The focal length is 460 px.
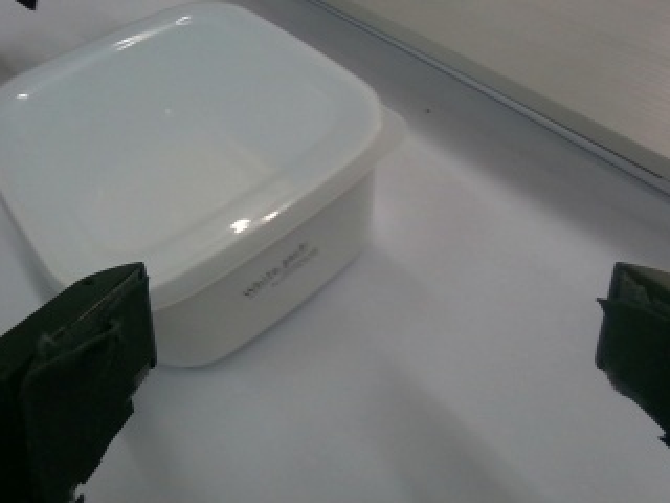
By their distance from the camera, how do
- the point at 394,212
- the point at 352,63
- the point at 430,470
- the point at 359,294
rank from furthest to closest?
the point at 352,63
the point at 394,212
the point at 359,294
the point at 430,470

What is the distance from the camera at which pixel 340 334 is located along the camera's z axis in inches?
6.79

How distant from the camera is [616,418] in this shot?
0.149 m

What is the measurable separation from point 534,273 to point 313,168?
103mm

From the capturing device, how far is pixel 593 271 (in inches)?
7.08

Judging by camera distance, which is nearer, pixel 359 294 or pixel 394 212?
pixel 359 294

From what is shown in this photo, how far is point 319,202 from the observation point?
0.443ft

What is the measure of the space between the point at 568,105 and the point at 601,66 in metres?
0.039

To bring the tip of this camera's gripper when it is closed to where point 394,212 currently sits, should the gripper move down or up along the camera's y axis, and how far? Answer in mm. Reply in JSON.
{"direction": "up", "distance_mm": 24}

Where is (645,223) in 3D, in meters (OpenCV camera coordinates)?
(0.131, -0.012, 0.190)

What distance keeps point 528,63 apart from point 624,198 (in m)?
0.086

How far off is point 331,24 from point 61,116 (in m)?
0.193

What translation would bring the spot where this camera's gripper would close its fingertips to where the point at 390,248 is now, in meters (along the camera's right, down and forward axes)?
(0.015, -0.008, 0.081)

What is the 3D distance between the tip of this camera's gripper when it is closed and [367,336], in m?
0.064

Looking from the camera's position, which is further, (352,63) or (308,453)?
(352,63)

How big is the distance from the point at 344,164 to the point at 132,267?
7.2 cm

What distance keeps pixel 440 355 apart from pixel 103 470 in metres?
0.122

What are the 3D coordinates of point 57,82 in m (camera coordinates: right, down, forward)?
(-0.103, -0.063, 0.168)

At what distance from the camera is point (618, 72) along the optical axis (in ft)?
0.741

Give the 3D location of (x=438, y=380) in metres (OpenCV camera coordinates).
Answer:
(0.036, 0.045, 0.160)

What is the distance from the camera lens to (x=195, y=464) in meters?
0.150

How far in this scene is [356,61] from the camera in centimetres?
27.0

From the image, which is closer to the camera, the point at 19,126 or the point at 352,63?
the point at 19,126

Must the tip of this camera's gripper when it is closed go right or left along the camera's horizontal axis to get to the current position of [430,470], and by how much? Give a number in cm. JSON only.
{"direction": "right", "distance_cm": 2.2}

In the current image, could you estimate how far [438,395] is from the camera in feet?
0.516

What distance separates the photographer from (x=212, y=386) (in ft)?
0.540

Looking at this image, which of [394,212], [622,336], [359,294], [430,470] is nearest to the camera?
[622,336]
